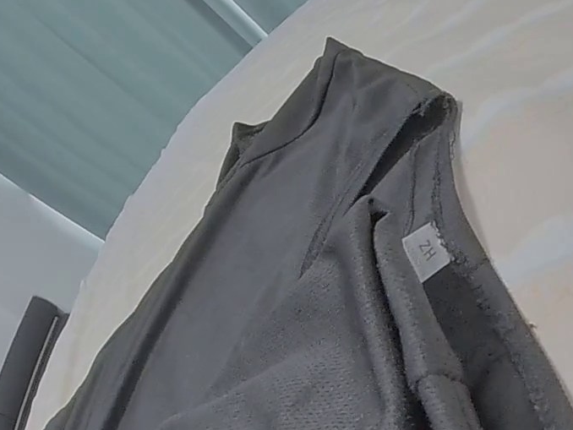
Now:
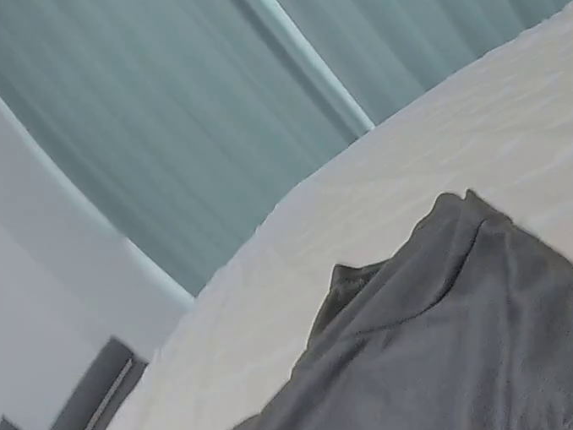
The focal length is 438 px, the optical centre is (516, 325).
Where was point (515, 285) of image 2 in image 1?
[357, 86]
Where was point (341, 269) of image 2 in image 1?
[239, 127]
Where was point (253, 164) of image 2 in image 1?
[150, 91]
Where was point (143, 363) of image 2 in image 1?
[68, 310]
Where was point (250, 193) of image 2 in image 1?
[150, 122]
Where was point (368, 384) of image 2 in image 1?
[261, 189]
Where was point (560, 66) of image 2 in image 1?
out of view
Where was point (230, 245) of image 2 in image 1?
[136, 180]
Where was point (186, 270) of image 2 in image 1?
[96, 215]
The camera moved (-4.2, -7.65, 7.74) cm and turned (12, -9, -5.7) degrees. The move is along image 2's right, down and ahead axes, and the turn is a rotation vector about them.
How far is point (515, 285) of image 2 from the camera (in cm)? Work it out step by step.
In image 1: (357, 86)
Lens distortion: too large to triangulate
Depth by eye ≈ 18.4 cm
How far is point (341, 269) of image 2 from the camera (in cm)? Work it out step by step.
In image 1: (239, 127)
Lens distortion: too large to triangulate
Depth by eye ≈ 30.5 cm
